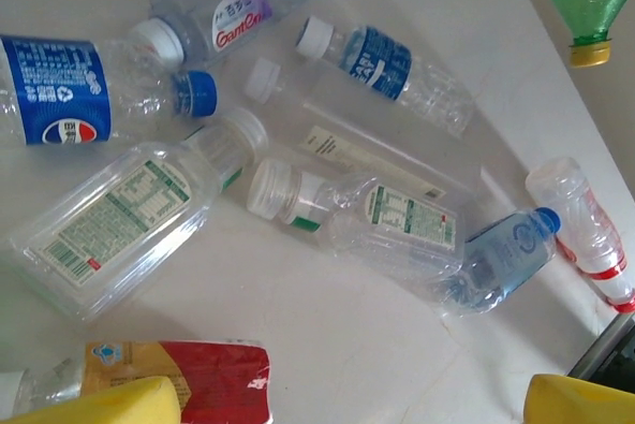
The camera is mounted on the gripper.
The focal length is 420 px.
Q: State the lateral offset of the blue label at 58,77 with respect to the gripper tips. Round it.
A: 15 cm left.
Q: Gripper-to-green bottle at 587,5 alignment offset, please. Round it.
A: 19 cm right / 10 cm up.
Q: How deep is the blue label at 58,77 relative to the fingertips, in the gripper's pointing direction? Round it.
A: 16 cm.
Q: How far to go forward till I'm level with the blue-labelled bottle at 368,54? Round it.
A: 29 cm.
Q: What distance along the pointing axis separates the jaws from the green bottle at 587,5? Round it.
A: 31 cm.
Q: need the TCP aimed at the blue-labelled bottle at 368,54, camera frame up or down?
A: Up.
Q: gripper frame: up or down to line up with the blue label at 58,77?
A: Up.
